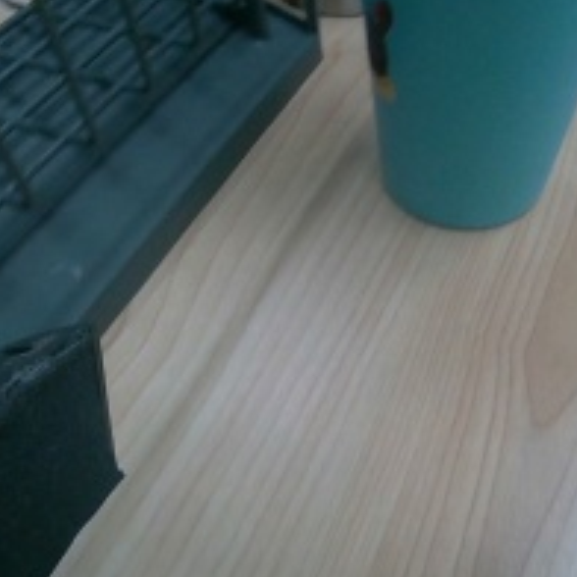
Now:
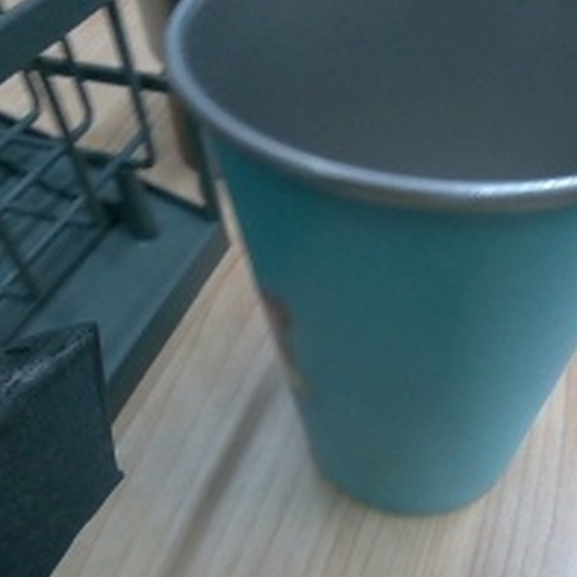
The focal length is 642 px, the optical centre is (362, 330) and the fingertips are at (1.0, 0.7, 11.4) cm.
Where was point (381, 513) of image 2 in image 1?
[437, 227]
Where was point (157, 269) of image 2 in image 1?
[269, 63]
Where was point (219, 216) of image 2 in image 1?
[316, 30]
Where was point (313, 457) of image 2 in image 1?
[388, 191]
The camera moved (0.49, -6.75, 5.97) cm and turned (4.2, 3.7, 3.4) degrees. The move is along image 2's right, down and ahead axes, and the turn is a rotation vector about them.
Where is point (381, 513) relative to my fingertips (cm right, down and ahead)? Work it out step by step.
Same point in image 1: (437, 227)
Lens distortion: small
Without the rotation = (437, 227) rotated by (-4.2, -3.7, -3.4) degrees = (390, 272)
Parallax in y = 272 − 513 = -241 px
Pixels from centre = 272 − 330 = -58 px
Depth = (focal length × move down − pixels from centre × move ahead) / parallax = (642 × (-6.75) − (-58) × 5.97) / (-241) = (-4333.5 − (-346.26)) / (-241) = -3987.24 / (-241) = 16.5 cm
Right of the camera = (x − centre x) × depth / focal length = (381 − 362) × 16.5 / 642 = 0.5 cm
Down from the camera = (y − centre y) × depth / focal length = (513 − 330) × 16.5 / 642 = 4.7 cm
Offset = (right, down, depth) − fingertips = (0.5, 4.7, 16.5) − (1.0, 0.7, 11.4) = (-0.5, 4.0, 5.1) cm
Between the fingers? no
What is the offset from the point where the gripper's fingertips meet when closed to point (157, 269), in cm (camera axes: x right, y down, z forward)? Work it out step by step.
Same point in image 1: (269, 63)
Lens distortion: small
Without the rotation = (269, 63) rotated by (-4.2, -3.7, -3.4) degrees = (215, 121)
Parallax in y = 121 − 269 = -148 px
Pixels from centre = 121 − 330 = -209 px
Depth = (focal length × move down − pixels from centre × move ahead) / parallax = (642 × (-6.75) − (-209) × 5.97) / (-148) = (-4333.5 − (-1247.73)) / (-148) = -3085.77 / (-148) = 20.8 cm
Right of the camera = (x − centre x) × depth / focal length = (157 − 362) × 20.8 / 642 = -6.6 cm
Down from the camera = (y − centre y) × depth / focal length = (269 − 330) × 20.8 / 642 = -2.0 cm
Offset = (right, down, depth) − fingertips = (-6.6, -2.0, 20.8) − (1.0, 0.7, 11.4) = (-7.6, -2.7, 9.4) cm
Between the fingers? no
